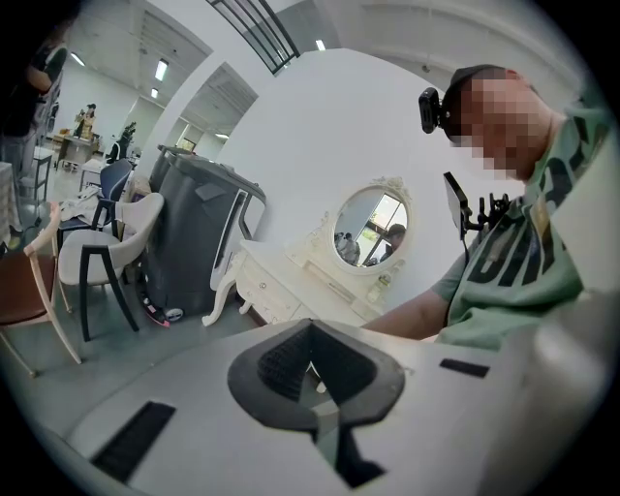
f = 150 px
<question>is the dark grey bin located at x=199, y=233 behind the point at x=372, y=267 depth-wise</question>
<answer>No</answer>
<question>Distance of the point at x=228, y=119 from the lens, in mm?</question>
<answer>About 3229mm</answer>
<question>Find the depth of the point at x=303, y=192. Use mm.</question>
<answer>About 1128mm</answer>
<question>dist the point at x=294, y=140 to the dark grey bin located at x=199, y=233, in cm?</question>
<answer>About 116.5cm</answer>
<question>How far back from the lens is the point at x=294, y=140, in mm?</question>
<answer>About 1210mm</answer>
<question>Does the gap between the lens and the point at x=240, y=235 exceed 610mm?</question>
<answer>Yes</answer>
